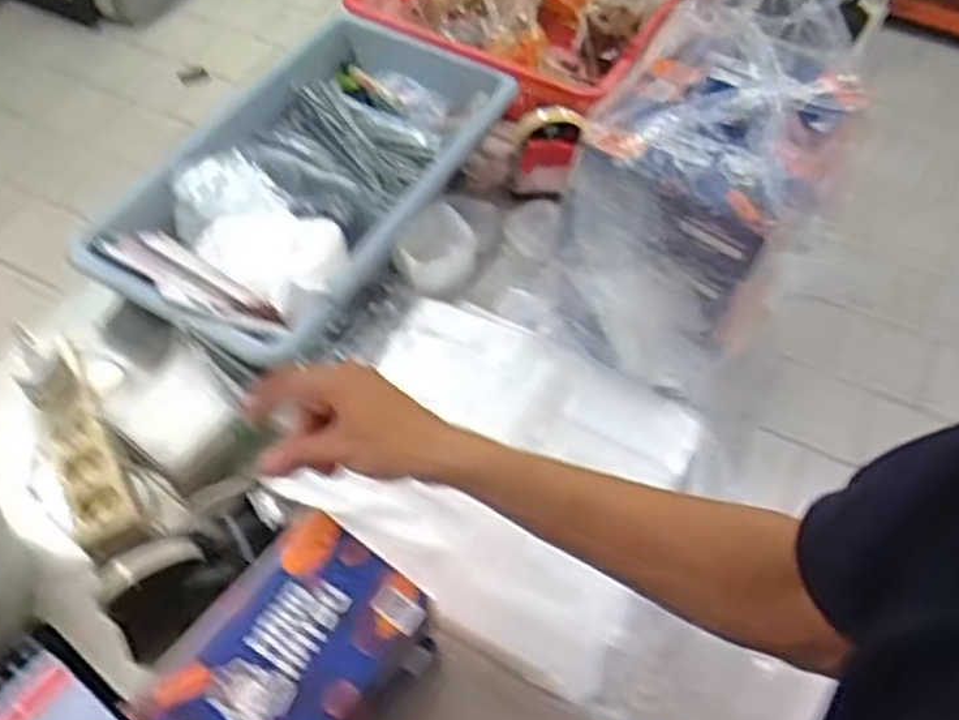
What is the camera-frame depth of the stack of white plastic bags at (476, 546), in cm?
81.3
